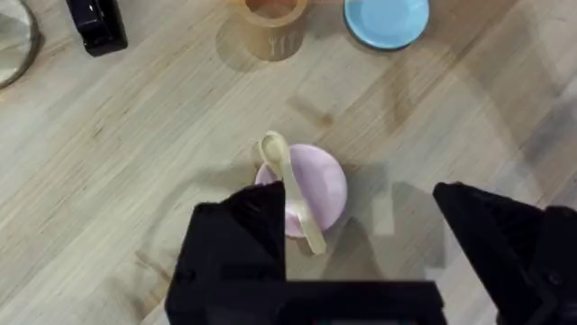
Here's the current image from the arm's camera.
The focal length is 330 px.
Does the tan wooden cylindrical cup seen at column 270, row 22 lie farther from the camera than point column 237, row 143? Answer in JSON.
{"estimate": false}
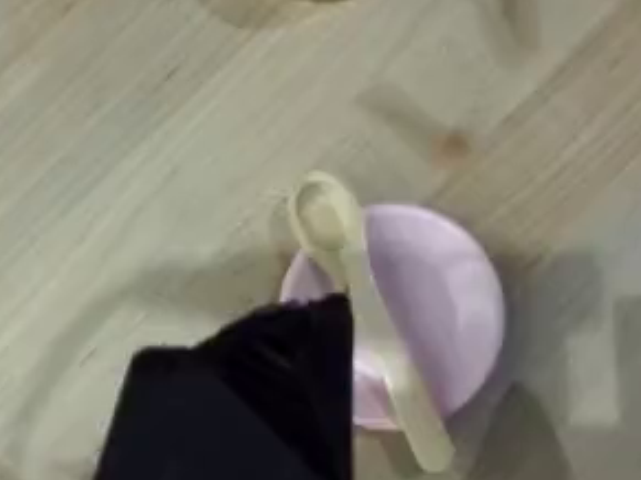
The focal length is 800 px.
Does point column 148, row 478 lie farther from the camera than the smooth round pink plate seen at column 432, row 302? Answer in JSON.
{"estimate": false}
